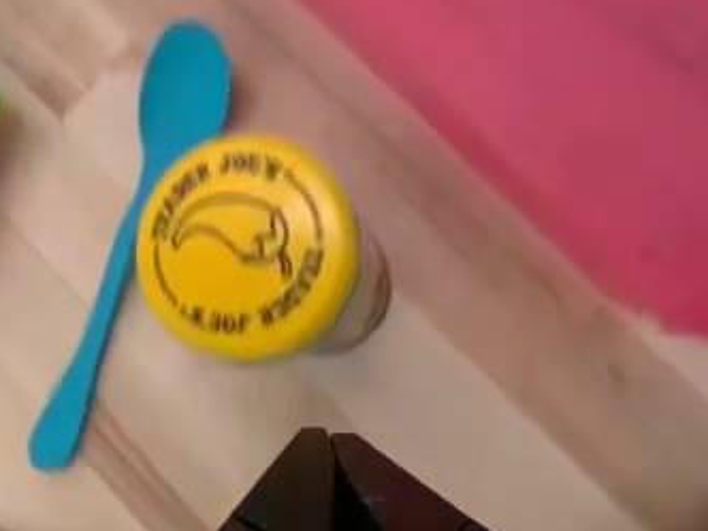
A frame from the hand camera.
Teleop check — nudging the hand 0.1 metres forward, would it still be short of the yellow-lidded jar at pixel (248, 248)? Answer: No.
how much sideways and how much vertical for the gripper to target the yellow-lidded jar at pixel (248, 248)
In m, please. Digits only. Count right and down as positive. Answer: (-0.015, -0.022)
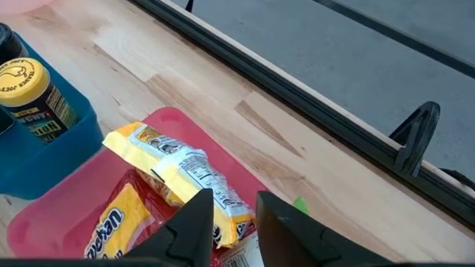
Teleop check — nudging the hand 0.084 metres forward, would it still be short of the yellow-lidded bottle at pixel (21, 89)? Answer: Yes.
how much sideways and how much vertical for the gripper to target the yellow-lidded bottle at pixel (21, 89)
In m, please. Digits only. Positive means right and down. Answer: (-0.172, -0.020)
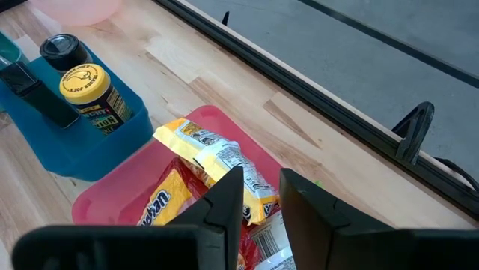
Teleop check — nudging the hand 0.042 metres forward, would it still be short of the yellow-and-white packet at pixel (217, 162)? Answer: Yes.
